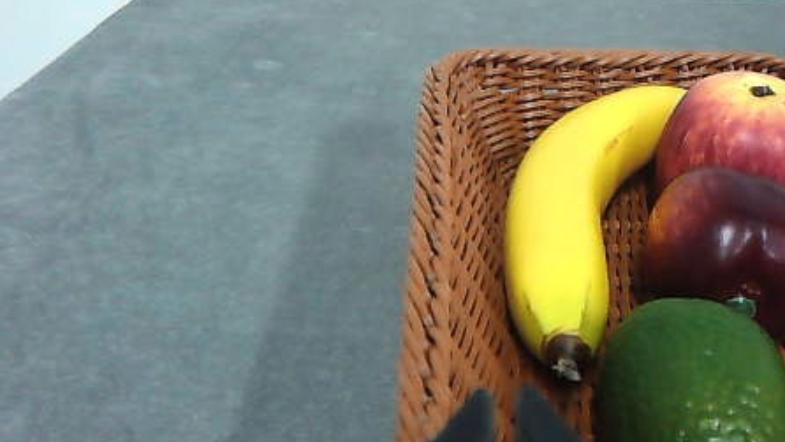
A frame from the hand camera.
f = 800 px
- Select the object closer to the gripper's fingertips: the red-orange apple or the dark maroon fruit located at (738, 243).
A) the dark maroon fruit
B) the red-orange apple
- A)
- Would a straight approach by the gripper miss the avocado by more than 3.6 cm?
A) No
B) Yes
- B)
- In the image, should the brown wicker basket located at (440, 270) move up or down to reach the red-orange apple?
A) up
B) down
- A)
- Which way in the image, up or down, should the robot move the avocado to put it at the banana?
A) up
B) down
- A)
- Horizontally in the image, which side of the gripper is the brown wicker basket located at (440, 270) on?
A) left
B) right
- A)
